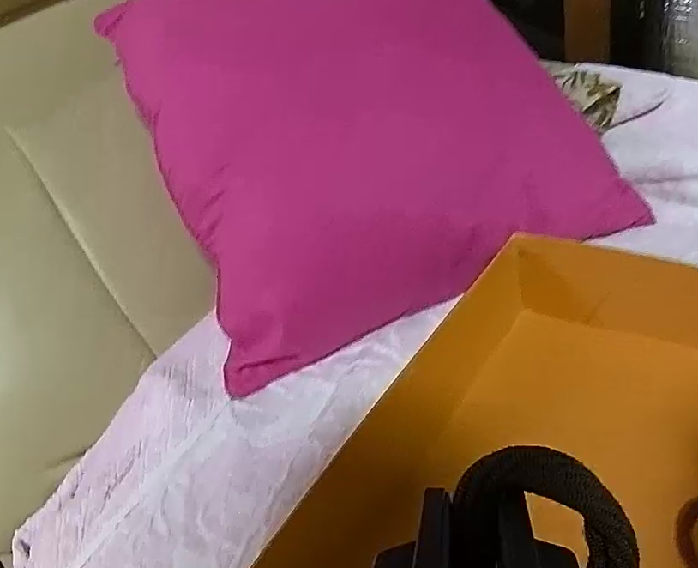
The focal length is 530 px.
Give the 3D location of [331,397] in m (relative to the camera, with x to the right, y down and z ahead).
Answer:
(-0.012, 0.070, 0.322)

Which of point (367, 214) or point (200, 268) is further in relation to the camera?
point (200, 268)

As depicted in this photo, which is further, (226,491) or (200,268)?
(200,268)

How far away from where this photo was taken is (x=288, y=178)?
1.083ft

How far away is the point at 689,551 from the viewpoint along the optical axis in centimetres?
16.8

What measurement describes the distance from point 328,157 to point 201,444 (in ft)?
0.646

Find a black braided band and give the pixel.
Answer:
(595, 509)

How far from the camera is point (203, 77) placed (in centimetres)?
34.7

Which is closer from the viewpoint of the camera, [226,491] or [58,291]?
[226,491]

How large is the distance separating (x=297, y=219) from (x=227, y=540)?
19.1 cm

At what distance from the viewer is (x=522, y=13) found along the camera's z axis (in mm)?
797

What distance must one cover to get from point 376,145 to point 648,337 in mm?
214

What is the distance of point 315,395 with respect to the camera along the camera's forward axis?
0.328 meters

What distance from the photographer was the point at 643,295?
0.883 ft

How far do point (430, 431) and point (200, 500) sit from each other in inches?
5.58

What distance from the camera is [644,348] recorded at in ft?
0.901

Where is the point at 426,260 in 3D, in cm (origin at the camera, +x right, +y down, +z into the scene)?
(5.1, -1.6, 34.8)

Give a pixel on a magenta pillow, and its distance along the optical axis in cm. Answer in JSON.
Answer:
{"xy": [346, 140], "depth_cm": 34.3}

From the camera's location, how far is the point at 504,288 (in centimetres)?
30.2
